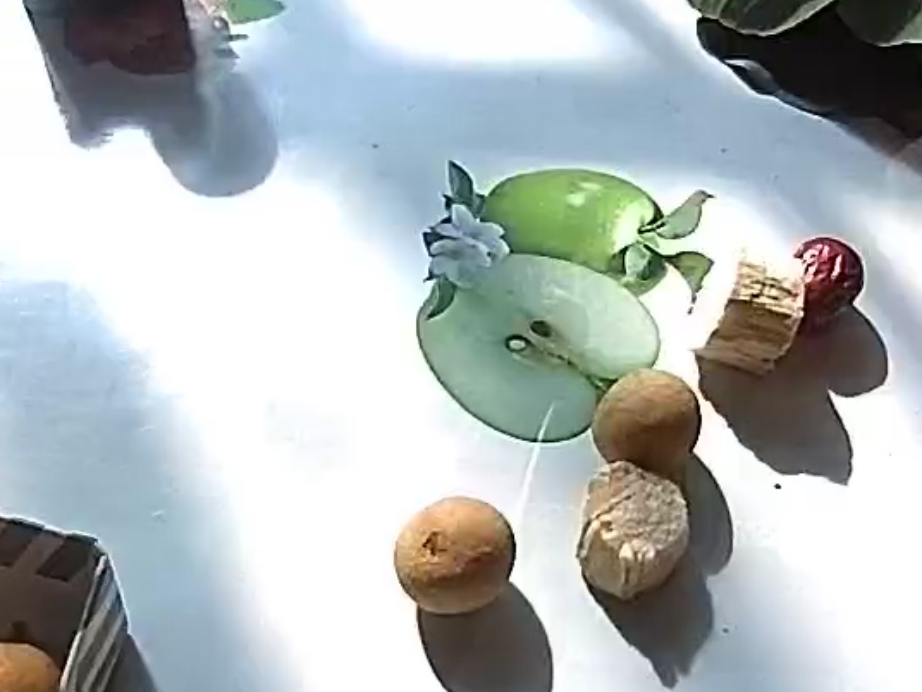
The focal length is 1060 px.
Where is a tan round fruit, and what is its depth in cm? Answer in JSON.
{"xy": [456, 551], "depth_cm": 21.1}
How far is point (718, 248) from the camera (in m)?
0.274
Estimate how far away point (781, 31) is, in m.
0.298
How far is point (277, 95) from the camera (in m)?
0.306
